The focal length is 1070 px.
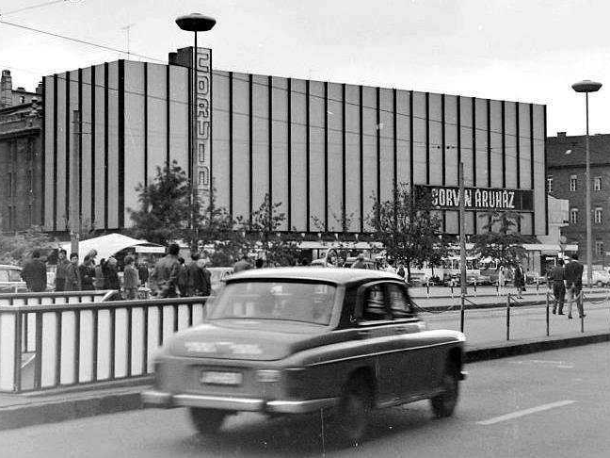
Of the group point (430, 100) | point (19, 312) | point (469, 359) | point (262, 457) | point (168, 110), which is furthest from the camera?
point (430, 100)

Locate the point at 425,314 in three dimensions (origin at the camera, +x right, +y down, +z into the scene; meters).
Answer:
(3.35, 2.38, 29.84)

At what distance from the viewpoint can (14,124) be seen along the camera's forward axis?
7631 centimetres

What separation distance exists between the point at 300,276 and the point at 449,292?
43.6m

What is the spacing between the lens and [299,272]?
9.28 m

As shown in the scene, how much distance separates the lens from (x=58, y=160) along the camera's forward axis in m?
67.9

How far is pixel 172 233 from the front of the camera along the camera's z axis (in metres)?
49.1

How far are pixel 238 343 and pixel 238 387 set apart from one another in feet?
1.14

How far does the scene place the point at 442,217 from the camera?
79.1 meters

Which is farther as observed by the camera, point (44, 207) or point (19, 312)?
point (44, 207)

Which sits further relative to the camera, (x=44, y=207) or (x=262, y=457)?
(x=44, y=207)

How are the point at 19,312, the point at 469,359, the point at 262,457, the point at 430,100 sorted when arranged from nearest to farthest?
the point at 262,457 → the point at 19,312 → the point at 469,359 → the point at 430,100

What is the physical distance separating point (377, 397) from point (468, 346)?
28.0 ft

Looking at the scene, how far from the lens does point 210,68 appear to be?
6278 cm

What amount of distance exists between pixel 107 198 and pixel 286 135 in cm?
1281

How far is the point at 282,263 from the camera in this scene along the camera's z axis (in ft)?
132

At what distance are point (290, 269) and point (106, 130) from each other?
184ft

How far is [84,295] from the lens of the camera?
14.6m

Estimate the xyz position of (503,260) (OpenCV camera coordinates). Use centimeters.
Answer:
(1307, 208, 7044)

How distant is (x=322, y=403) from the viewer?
8.40 metres

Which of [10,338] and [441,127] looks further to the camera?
[441,127]

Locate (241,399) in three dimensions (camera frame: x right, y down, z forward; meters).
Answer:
(-0.49, 1.32, 8.30)

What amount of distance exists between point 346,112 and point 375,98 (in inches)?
106
